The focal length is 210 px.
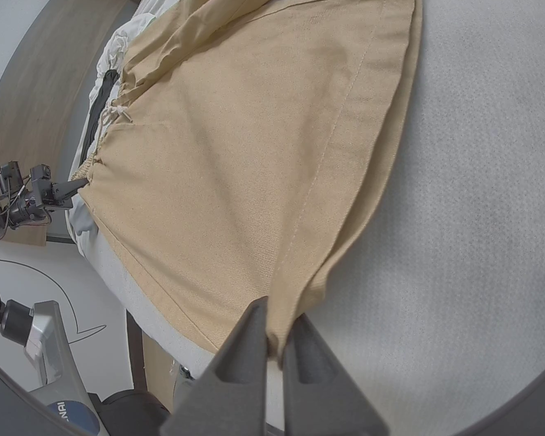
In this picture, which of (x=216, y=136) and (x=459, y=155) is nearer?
(x=459, y=155)

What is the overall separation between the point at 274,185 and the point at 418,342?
0.104m

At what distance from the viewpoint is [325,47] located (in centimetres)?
10.0

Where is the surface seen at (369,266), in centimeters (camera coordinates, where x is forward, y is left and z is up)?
(9.3, -4.4, -2.3)

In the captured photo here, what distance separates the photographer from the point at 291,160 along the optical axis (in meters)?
0.110

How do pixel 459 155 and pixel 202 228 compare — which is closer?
pixel 459 155

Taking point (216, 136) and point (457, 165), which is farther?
point (216, 136)

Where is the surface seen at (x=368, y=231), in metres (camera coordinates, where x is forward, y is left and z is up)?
(0.092, -0.044, -0.007)

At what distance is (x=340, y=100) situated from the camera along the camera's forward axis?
0.311 feet

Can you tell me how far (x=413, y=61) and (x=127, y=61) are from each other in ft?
1.310

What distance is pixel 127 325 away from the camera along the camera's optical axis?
1018mm

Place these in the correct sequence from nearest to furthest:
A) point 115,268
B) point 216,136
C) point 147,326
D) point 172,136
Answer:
point 216,136
point 172,136
point 147,326
point 115,268

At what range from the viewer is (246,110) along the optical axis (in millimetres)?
129

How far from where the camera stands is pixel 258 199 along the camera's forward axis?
11.8 centimetres

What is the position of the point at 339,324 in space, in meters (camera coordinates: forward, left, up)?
(0.099, -0.033, -0.053)

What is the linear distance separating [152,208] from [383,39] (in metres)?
0.211

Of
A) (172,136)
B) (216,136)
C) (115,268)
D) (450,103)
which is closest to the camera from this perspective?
(450,103)

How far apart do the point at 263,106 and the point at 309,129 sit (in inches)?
1.54

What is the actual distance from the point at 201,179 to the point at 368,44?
0.136 metres

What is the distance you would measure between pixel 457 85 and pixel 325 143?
71 millimetres

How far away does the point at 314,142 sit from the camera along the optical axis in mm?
103

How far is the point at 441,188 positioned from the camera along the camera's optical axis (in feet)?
0.244

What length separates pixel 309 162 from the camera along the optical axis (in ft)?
0.339
